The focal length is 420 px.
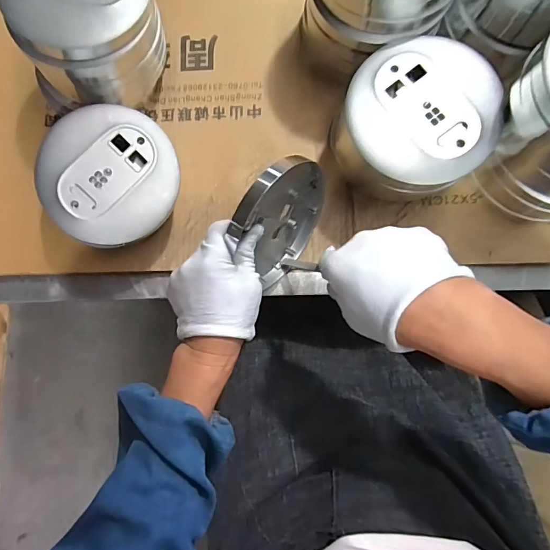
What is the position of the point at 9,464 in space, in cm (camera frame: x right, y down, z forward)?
(-70.0, 49.7, 104.3)

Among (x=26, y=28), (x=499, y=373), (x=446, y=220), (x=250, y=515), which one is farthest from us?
(x=446, y=220)

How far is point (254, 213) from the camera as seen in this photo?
0.361 m

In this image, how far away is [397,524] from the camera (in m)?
0.359

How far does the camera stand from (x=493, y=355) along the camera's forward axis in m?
0.259

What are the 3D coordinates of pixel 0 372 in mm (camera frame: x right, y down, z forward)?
(-740, 261, 1052)

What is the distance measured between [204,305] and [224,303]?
0.69 inches

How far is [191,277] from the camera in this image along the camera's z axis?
337mm

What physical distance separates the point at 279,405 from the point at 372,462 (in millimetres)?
104

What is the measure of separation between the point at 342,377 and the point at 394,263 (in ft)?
0.898

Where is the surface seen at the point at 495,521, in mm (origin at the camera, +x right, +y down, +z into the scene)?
(191, 217, 404)

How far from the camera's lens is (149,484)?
0.306m

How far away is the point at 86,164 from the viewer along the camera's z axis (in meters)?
0.367

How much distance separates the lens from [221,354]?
1.132 feet

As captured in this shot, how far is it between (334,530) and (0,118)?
0.544m

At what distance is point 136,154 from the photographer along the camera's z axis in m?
0.381

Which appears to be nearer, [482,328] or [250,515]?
[482,328]

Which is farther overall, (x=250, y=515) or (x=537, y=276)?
(x=537, y=276)

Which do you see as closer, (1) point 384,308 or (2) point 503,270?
(1) point 384,308

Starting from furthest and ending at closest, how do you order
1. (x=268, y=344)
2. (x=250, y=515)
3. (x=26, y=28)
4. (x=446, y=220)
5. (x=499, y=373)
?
(x=268, y=344) → (x=446, y=220) → (x=250, y=515) → (x=26, y=28) → (x=499, y=373)

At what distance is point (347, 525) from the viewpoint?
359mm

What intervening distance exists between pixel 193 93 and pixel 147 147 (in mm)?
118

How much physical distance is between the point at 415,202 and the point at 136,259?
30.3cm
